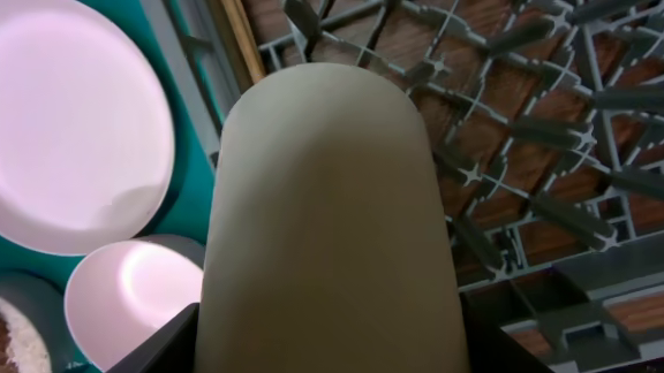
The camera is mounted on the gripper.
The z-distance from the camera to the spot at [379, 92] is 0.095 m.
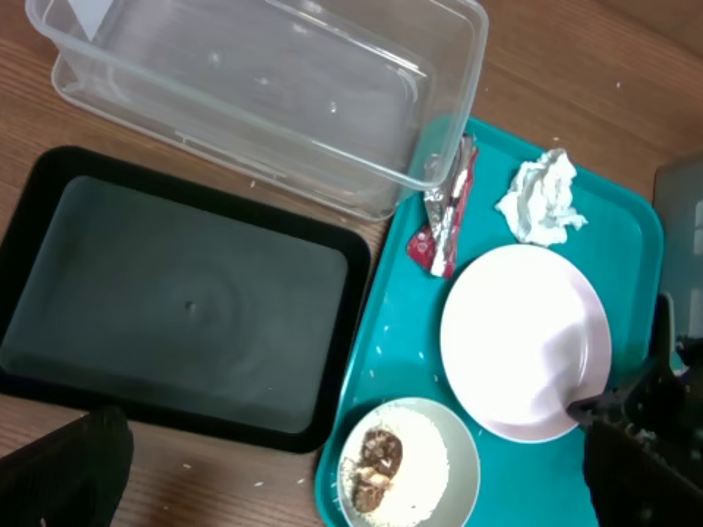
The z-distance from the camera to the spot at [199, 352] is 0.396 m.
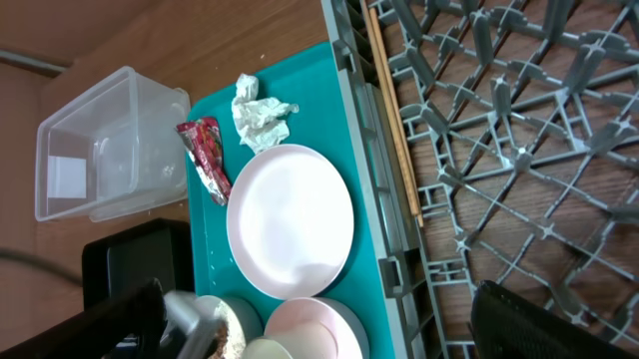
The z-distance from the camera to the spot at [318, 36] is 0.418 m.
